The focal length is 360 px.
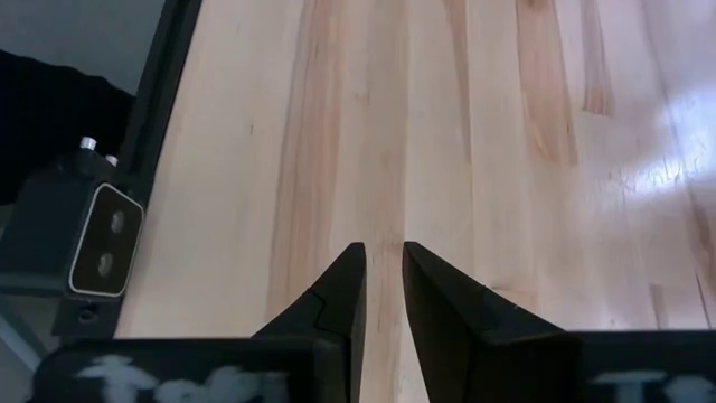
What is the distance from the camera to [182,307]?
0.585 feet

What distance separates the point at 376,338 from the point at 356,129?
124mm

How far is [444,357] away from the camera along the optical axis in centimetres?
7.6

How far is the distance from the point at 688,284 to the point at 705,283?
15mm

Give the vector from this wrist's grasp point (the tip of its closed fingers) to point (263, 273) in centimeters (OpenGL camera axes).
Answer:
(-5.9, -1.9, -8.2)

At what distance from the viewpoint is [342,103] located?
0.231 m

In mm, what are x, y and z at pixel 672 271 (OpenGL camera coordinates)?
(220, -48, -250)

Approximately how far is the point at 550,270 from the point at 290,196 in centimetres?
16.9

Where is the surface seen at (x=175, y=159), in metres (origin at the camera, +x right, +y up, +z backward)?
(-0.099, 0.023, -0.198)

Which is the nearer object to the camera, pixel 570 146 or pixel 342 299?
pixel 342 299

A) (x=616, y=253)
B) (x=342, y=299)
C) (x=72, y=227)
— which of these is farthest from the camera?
(x=616, y=253)

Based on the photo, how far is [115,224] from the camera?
15.2 centimetres

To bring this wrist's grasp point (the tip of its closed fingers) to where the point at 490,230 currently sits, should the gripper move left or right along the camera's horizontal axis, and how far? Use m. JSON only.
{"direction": "right", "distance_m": 0.074}

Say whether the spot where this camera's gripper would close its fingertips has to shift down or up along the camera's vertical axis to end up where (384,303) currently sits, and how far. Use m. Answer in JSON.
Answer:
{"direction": "down", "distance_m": 0.038}

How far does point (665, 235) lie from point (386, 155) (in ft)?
0.694

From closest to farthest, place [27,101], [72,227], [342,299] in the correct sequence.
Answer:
[342,299] → [72,227] → [27,101]

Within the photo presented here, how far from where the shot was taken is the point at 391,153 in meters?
0.229

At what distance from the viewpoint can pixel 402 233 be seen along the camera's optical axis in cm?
21.5

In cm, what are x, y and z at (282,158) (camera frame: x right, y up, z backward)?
(-4.3, 2.6, -21.2)

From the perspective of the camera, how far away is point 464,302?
0.229 feet

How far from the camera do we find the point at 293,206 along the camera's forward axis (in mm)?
205

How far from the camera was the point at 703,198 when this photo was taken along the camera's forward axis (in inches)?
10.86

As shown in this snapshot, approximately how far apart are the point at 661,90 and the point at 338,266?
356 mm

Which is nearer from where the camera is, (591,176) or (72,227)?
(72,227)

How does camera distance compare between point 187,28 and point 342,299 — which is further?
point 187,28

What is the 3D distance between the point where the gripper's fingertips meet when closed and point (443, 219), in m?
0.122

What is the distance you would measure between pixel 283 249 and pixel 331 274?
12.0 centimetres
